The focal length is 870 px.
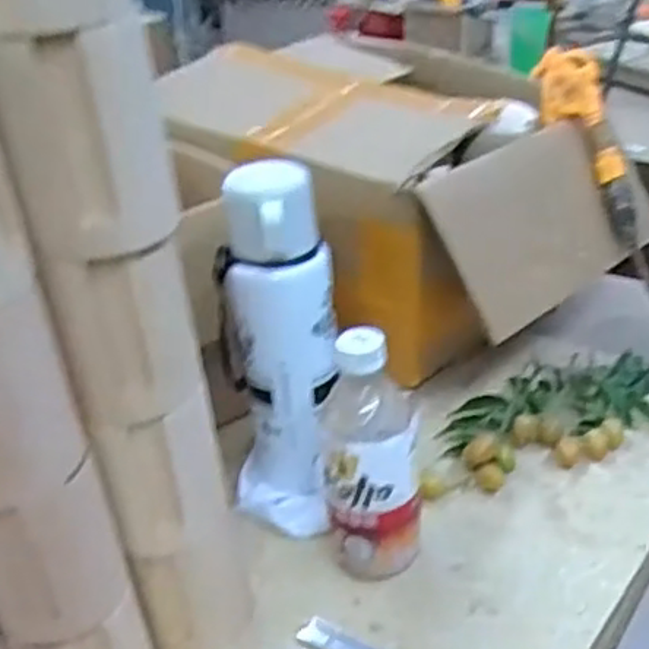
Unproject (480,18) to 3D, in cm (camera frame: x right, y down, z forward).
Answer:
(33.5, -63.0, 193.5)

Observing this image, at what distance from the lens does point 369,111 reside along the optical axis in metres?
0.89

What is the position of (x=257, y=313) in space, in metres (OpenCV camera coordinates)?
(-0.047, -0.005, 0.657)

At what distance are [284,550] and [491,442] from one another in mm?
194

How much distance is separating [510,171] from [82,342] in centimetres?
40.3

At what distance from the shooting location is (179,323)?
50.0cm

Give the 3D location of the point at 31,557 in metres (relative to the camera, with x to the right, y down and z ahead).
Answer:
(-0.148, 0.120, 0.449)

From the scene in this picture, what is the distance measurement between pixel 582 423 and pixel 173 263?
42.3cm

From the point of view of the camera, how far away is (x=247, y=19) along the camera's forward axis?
1.52 metres

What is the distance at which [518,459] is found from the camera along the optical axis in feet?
2.43

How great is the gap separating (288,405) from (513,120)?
1.153 ft

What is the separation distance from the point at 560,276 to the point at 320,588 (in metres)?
0.36

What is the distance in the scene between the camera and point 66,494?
45.6 cm

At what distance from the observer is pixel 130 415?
487 mm

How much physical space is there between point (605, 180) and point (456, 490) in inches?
13.51

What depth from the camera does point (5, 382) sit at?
0.41m

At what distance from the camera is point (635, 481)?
2.274 ft

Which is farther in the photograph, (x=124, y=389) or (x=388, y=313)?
(x=388, y=313)

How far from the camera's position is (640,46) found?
6.140ft

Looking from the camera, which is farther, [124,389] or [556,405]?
[556,405]
